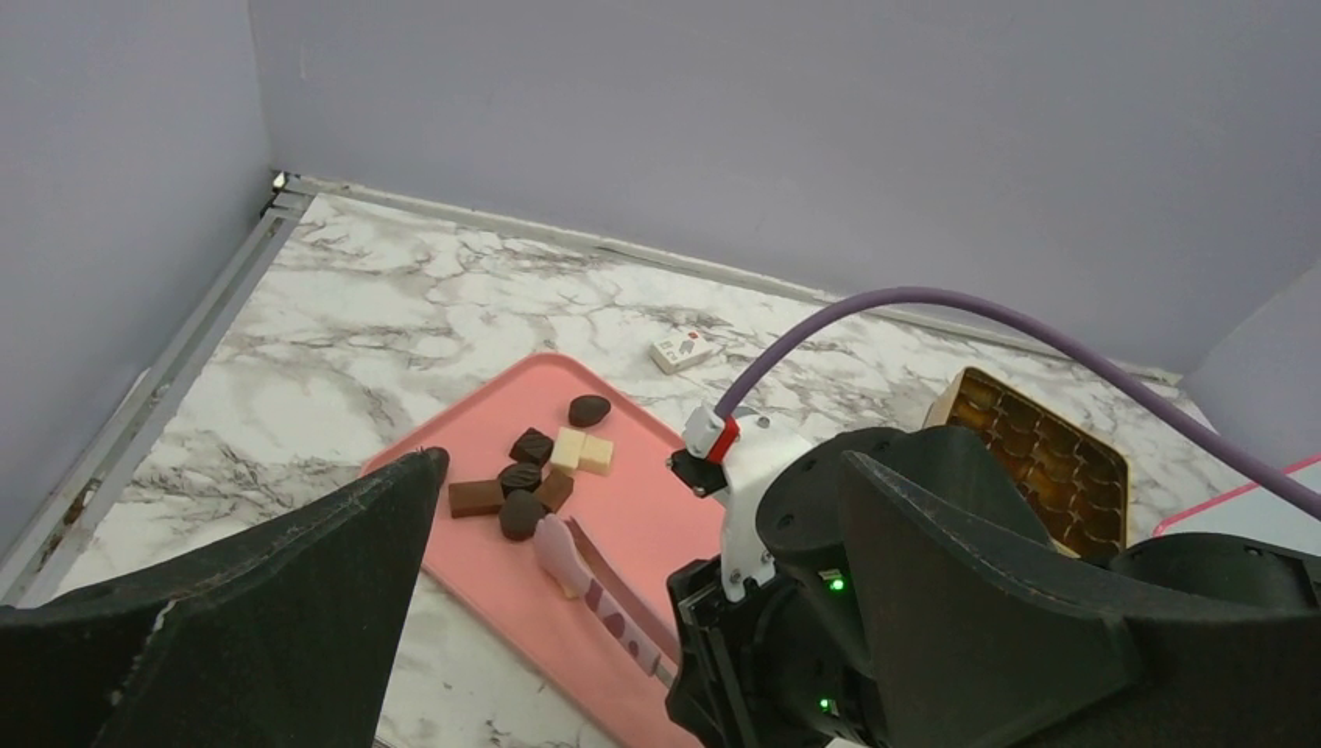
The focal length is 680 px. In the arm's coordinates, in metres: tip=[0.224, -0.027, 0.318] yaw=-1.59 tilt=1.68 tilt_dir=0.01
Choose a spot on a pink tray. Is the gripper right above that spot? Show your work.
Pink tray: pixel (653, 525)
Going straight down, the gripper lands: below the picture
Gap right in the picture ≈ 0.086 m
Gap up in the picture ≈ 0.201 m
Picture right, in the arm's axes = (cos(yaw), sin(yaw)) = (cos(-1.59), sin(-1.59)) = (-0.019, -1.000)
Picture up, in the arm's axes = (-sin(yaw), cos(yaw)) = (1.000, -0.019)
Move = gap right × picture right + gap up × picture up = 0.086 × (-0.019, -1.000) + 0.201 × (1.000, -0.019) = (0.199, -0.090) m
Goal = tip + move = (0.224, -0.027) + (0.199, -0.090) = (0.423, -0.117) m
Distance to move = √(0.199² + (-0.090)²) = 0.218 m
Lined up (within 0.02 m)? 0.218 ≥ 0.02, so no
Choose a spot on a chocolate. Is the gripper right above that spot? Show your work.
Chocolate: pixel (589, 409)
Going straight down, the gripper lands: below the picture
Gap right in the picture ≈ 0.026 m
Gap up in the picture ≈ 0.292 m
Picture right, in the arm's axes = (cos(yaw), sin(yaw)) = (cos(-1.59), sin(-1.59)) = (-0.019, -1.000)
Picture up, in the arm's axes = (-sin(yaw), cos(yaw)) = (1.000, -0.019)
Move = gap right × picture right + gap up × picture up = 0.026 × (-0.019, -1.000) + 0.292 × (1.000, -0.019) = (0.292, -0.032) m
Goal = tip + move = (0.224, -0.027) + (0.292, -0.032) = (0.516, -0.059) m
Distance to move = √(0.292² + (-0.032)²) = 0.294 m
Lined up (within 0.02 m)? 0.294 ≥ 0.02, so no
